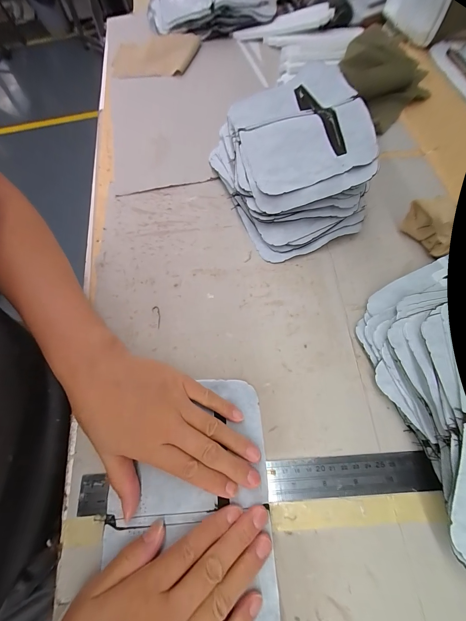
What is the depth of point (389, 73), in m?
0.381
